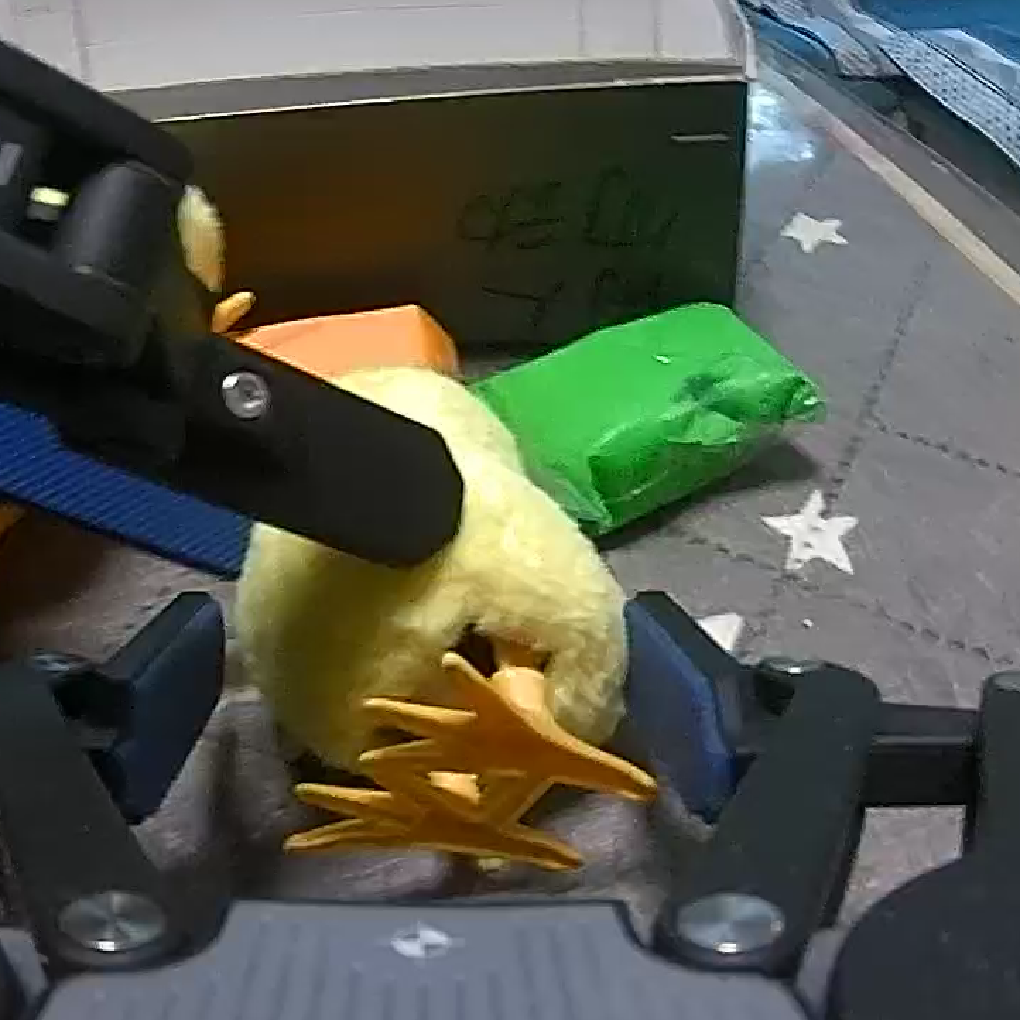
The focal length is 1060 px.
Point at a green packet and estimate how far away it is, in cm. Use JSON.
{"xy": [643, 411], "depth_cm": 21.1}
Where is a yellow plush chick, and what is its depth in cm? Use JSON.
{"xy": [329, 629], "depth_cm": 14.0}
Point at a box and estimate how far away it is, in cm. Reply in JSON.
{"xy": [493, 132], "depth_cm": 22.9}
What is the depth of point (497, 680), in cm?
13.1
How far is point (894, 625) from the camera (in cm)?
18.9
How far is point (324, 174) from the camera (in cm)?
23.7
